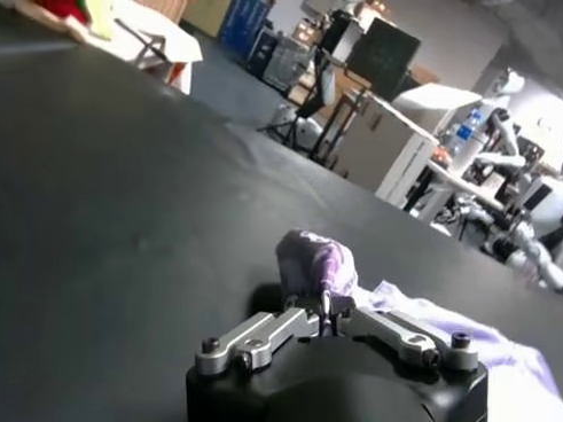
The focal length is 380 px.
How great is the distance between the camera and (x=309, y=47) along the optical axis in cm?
577.5

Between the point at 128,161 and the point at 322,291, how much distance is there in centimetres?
20.5

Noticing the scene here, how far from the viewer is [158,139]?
39.3 centimetres

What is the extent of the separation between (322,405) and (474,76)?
6.901 metres

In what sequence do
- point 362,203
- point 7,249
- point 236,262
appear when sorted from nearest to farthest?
point 7,249 → point 236,262 → point 362,203

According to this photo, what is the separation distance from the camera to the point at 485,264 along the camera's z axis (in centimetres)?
62.1

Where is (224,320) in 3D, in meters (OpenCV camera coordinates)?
(-0.034, 0.066, 0.230)

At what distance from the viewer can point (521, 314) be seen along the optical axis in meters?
0.499

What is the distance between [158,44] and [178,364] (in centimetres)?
73.5

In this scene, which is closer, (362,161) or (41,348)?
(41,348)

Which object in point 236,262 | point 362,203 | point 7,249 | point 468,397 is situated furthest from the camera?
point 362,203

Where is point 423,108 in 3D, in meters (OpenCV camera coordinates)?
(0.967, -0.696, 2.489)

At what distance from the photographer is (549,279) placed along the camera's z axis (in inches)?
67.23

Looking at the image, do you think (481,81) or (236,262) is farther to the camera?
(481,81)

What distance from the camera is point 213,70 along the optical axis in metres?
4.803

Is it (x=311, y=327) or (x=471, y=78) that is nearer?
(x=311, y=327)

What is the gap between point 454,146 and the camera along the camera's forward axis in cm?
154.7

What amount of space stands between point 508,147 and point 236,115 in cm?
235.9

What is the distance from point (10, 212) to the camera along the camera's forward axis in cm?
22.1

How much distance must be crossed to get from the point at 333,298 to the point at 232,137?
1.096 ft

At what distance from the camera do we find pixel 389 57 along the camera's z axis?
2.057 m

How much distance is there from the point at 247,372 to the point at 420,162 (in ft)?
4.273

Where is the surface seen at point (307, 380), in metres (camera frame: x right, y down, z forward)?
(0.010, 0.065, 0.143)
